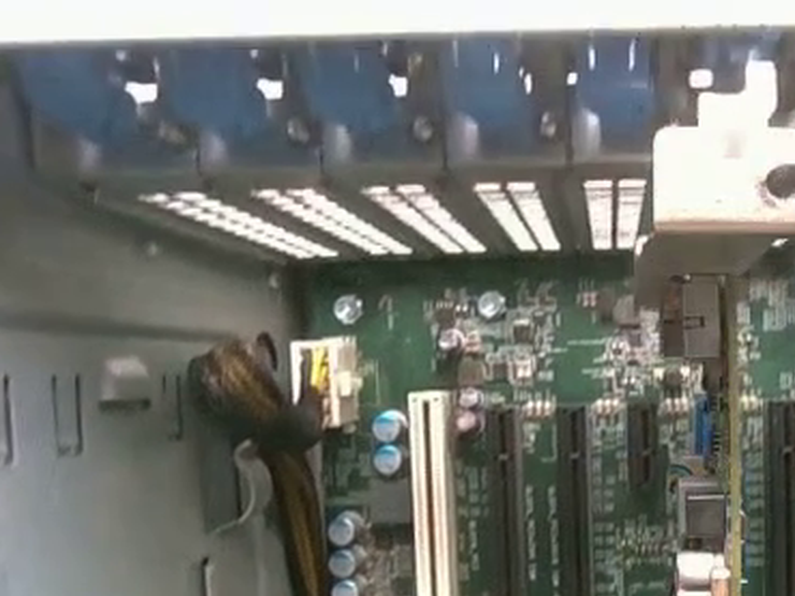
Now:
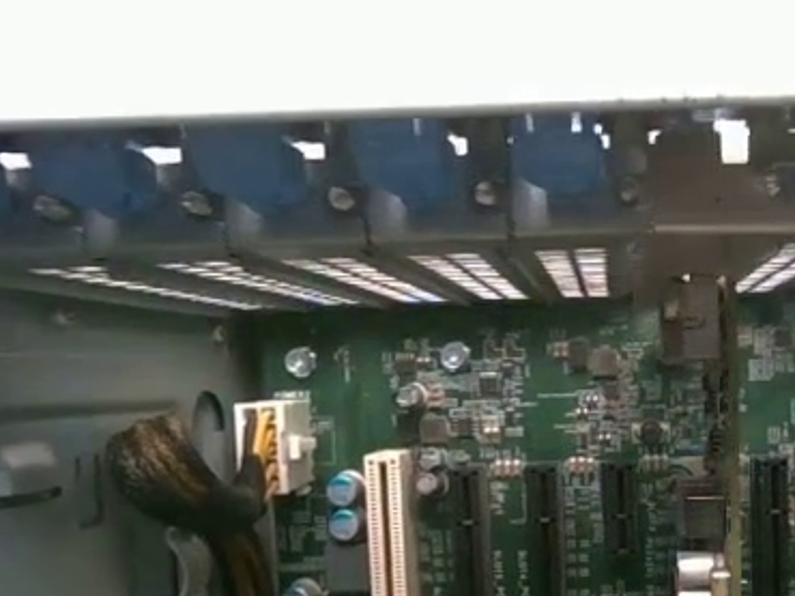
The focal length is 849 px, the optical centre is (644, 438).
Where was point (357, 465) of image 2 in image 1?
[401, 405]
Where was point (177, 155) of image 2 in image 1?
[278, 90]
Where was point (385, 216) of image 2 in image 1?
[462, 143]
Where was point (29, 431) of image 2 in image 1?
[126, 347]
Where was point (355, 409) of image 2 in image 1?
[398, 354]
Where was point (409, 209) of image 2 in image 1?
[482, 138]
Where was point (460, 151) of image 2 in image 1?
[527, 88]
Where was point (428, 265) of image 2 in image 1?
[486, 201]
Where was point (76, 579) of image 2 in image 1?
[162, 486]
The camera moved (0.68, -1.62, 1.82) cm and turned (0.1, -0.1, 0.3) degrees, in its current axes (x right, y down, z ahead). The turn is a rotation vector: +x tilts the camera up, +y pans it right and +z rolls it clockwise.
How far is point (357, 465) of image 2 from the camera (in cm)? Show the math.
Same point in image 1: (401, 405)
Lens distortion: small
Without the rotation = (401, 405) rotated by (-0.1, 0.1, -0.3) degrees = (402, 408)
Shift in y = 408 − 465 = -57 px
Pixels from centre = 408 − 438 = -30 px
Depth = (focal length × move down − pixels from centre × move ahead) ÷ shift = (849 × (-1.62) − (-30) × 1.82) ÷ (-57) = (-1375.38 − (-54.6)) ÷ (-57) = -1320.78 ÷ (-57) = 23.2 cm
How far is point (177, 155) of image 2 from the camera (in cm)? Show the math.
Same point in image 1: (278, 90)
Lens distortion: small
Without the rotation = (278, 90) rotated by (-0.1, 0.1, -0.3) degrees = (278, 94)
Shift in x = 278 − 177 = 101 px
Pixels from centre = 278 − 644 = -366 px
Depth = (focal length × move right − pixels from centre × move ahead) ÷ shift = (849 × 0.68 − (-366) × 1.82) ÷ 101 = (577.32 − (-666.12)) ÷ 101 = 1243.44 ÷ 101 = 12.3 cm
